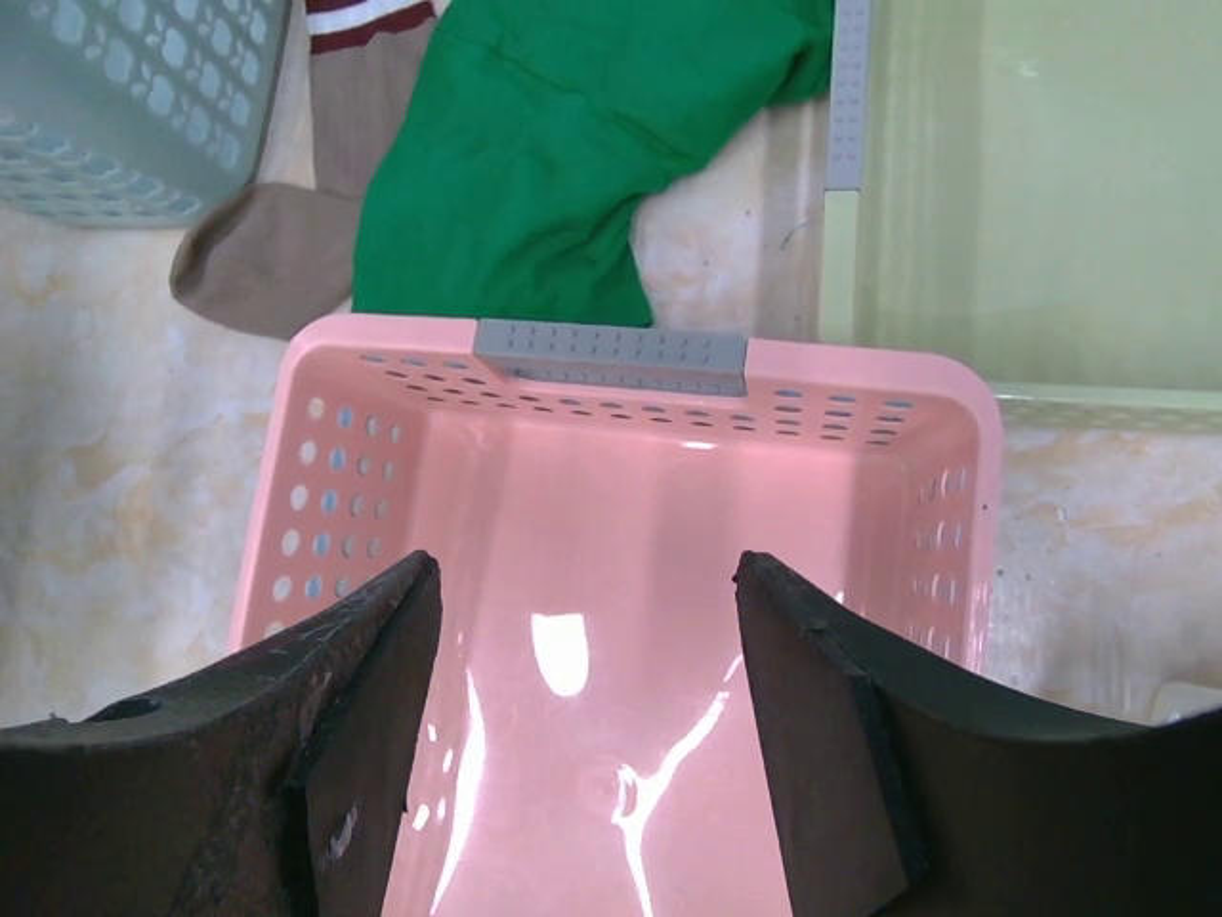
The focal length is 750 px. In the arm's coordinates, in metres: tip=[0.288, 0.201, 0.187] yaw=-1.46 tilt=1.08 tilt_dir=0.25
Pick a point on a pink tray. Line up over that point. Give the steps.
Pink tray: at (587, 778)
Spot straight below the gripper: (688, 587)
Offset right in the image ≈ -0.040 m
Offset up in the image ≈ -0.071 m
Image right, in the arm's axes = (cos(yaw), sin(yaw)) = (cos(-1.46), sin(-1.46)) = (0.111, -0.994)
Image up, in the arm's axes = (-sin(yaw), cos(yaw)) = (0.994, 0.111)
Move = offset right × image right + offset up × image up = -0.040 × (0.111, -0.994) + (-0.071) × (0.994, 0.111) = (-0.075, 0.032) m
Goal = tip + move = (0.288, 0.201) + (-0.075, 0.032) = (0.213, 0.233) m
Distance to move = √((-0.075)² + 0.032²) = 0.082 m
Already lined up (within 0.02 m)? 0.082 ≥ 0.02, so no
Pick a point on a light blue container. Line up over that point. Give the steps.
Light blue container: at (134, 100)
Spot straight below the gripper: (688, 587)
Offset right in the image ≈ -0.223 m
Offset up in the image ≈ 0.202 m
Image right, in the arm's axes = (cos(yaw), sin(yaw)) = (cos(-1.46), sin(-1.46)) = (0.111, -0.994)
Image up, in the arm's axes = (-sin(yaw), cos(yaw)) = (0.994, 0.111)
Move = offset right × image right + offset up × image up = -0.223 × (0.111, -0.994) + 0.202 × (0.994, 0.111) = (0.176, 0.244) m
Goal = tip + move = (0.288, 0.201) + (0.176, 0.244) = (0.464, 0.445) m
Distance to move = √(0.176² + 0.244²) = 0.301 m
Already lined up (within 0.02 m)? 0.301 ≥ 0.02, so no
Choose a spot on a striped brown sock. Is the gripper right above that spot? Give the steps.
Striped brown sock: at (264, 266)
Spot straight below the gripper: (688, 587)
Offset right in the image ≈ -0.209 m
Offset up in the image ≈ 0.158 m
Image right, in the arm's axes = (cos(yaw), sin(yaw)) = (cos(-1.46), sin(-1.46)) = (0.111, -0.994)
Image up, in the arm's axes = (-sin(yaw), cos(yaw)) = (0.994, 0.111)
Move = offset right × image right + offset up × image up = -0.209 × (0.111, -0.994) + 0.158 × (0.994, 0.111) = (0.134, 0.225) m
Goal = tip + move = (0.288, 0.201) + (0.134, 0.225) = (0.422, 0.426) m
Distance to move = √(0.134² + 0.225²) = 0.262 m
Lined up (within 0.02 m)? 0.262 ≥ 0.02, so no
